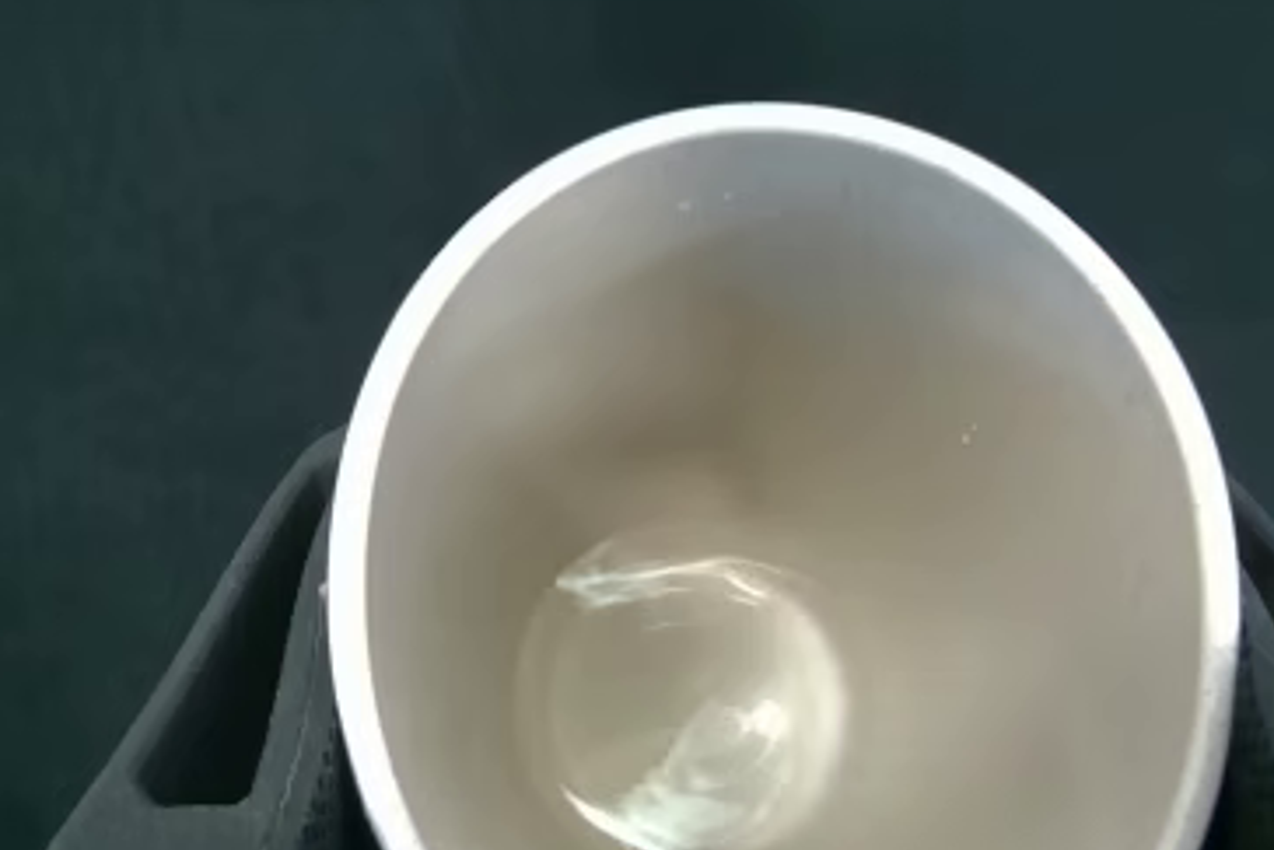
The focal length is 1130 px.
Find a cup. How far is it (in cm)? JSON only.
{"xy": [782, 571], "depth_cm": 14.3}
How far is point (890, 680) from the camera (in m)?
0.131
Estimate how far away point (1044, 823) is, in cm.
9.8
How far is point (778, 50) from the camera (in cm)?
23.7
